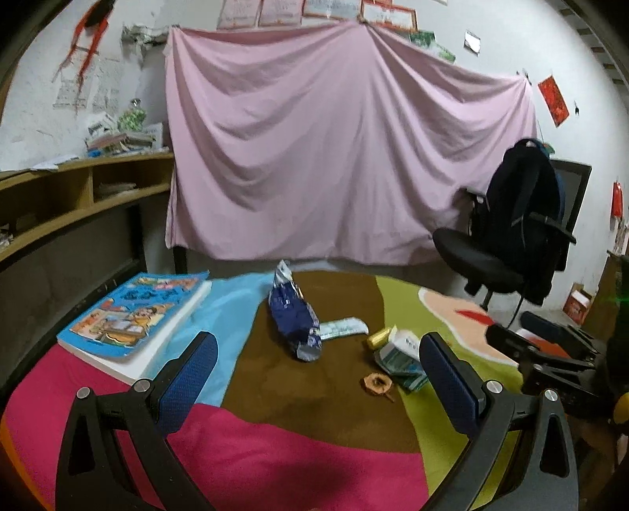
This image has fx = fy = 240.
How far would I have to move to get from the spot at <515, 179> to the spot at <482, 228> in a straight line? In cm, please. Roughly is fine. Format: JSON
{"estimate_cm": 24}

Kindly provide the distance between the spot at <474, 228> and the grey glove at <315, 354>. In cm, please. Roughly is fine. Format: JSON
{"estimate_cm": null}

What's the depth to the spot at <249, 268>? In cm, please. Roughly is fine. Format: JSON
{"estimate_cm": 110}

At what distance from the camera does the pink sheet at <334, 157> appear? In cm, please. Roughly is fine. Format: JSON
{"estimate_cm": 92}

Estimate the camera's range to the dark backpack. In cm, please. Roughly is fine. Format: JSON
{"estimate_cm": 54}

